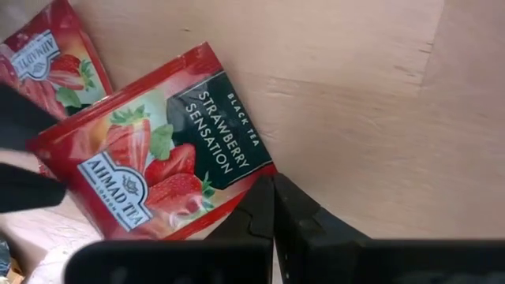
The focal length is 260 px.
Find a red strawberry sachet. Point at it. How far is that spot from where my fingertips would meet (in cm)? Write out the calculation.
Where the fingertips would meet: at (276, 184), depth ≈ 10.9 cm
Red strawberry sachet: at (158, 156), depth ≈ 9.6 cm
Forward = object depth − fingertip depth = 9.6 − 10.9 = -1.3 cm
Right of the fingertips ≈ -4.5 cm
Down from the fingertips ≈ -1.3 cm
Total distance = √(forward² + right² + down²) = √((-1.3)² + (-4.5)² + (-1.3)²) = 4.9 cm
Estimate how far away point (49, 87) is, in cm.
12.3
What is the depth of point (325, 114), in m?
0.096
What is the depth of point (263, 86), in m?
0.101
